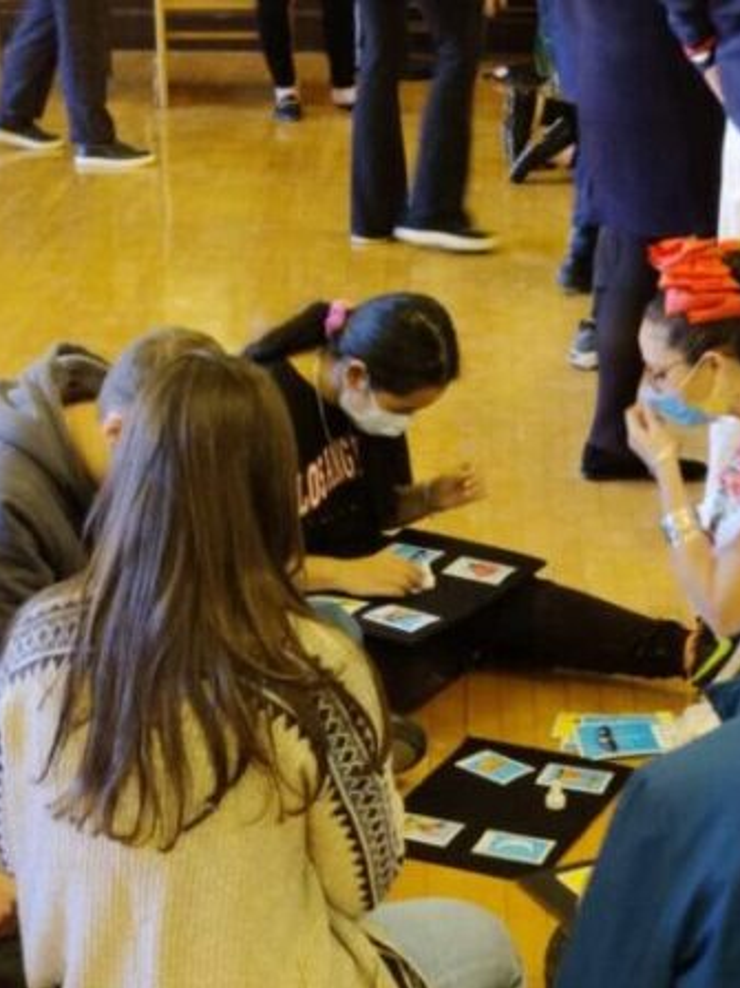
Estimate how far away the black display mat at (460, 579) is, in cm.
349.4
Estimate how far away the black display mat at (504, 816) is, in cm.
315.4
